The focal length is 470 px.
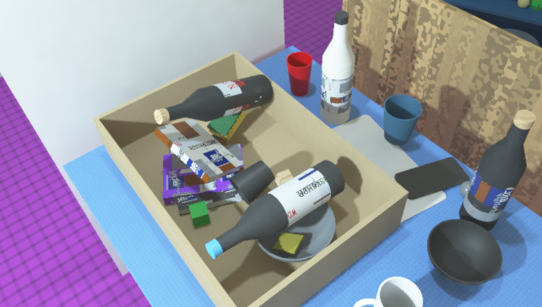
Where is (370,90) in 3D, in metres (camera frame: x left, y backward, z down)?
(-0.343, -1.602, -0.216)

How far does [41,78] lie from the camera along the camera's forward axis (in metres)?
1.044

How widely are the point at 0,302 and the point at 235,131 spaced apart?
108.7cm

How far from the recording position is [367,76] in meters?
1.573

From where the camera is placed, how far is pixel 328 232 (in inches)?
37.72

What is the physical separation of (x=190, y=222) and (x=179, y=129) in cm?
20.9

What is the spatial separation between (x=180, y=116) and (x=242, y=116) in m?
0.218

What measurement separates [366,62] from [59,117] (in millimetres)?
947

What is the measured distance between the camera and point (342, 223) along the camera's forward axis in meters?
1.001

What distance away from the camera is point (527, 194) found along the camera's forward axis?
127.8cm

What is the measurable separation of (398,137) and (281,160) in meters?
0.284

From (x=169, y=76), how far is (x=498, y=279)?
0.922 metres

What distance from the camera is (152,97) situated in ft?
3.745

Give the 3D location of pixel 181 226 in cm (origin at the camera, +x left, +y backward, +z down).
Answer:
(19.2, -101.8, 15.6)

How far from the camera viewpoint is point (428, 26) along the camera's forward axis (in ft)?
4.115

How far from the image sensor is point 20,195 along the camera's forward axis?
75.58 inches

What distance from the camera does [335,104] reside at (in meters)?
1.145

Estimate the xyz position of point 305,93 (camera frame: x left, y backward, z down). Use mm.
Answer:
(-94, -1273, -164)
